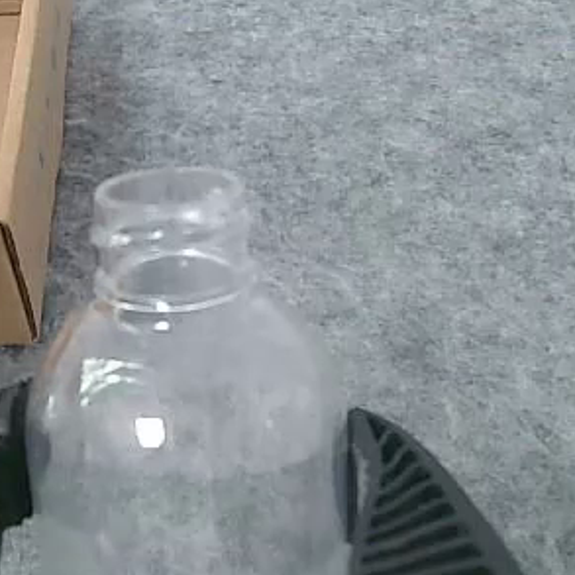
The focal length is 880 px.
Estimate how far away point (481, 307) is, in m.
0.252
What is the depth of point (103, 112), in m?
0.315
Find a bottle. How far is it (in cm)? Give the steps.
Position in the image: (187, 418)
Edges: (28, 448), (336, 440)
Apparent span = √((336 - 28)² + (448 - 440)²) = 308 px
True span ≈ 4.3 cm
Depth = focal length × true span / apparent span = 880 × 4.3 / 308 = 12.3 cm
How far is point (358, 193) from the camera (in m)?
0.283
